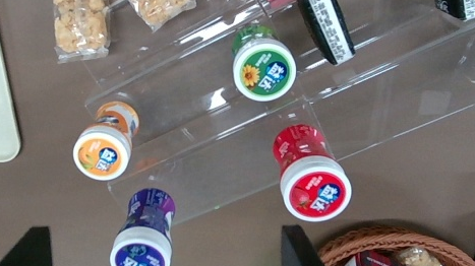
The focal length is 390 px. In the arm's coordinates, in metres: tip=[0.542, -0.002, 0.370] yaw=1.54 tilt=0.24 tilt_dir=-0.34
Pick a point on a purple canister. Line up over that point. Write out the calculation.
Purple canister: pixel (142, 240)
Spot straight below the gripper: (209, 34)
Offset right in the picture: about -0.051 m
Offset up in the picture: about -0.138 m
Picture right, in the arm's axes = (cos(yaw), sin(yaw)) = (cos(1.54), sin(1.54)) = (0.031, 1.000)
Picture up, in the arm's axes = (-sin(yaw), cos(yaw)) = (-1.000, 0.031)
Move = offset right * picture right + offset up * picture up = -0.051 * (0.031, 1.000) + (-0.138) * (-1.000, 0.031) = (0.136, -0.055) m
Goal = tip + move = (0.542, -0.002) + (0.136, -0.055) = (0.678, -0.057) m
Distance to move = sqrt(0.136^2 + (-0.055)^2) = 0.147 m
Lined up before the move (within 0.02 m)? 0.147 >= 0.02, so no
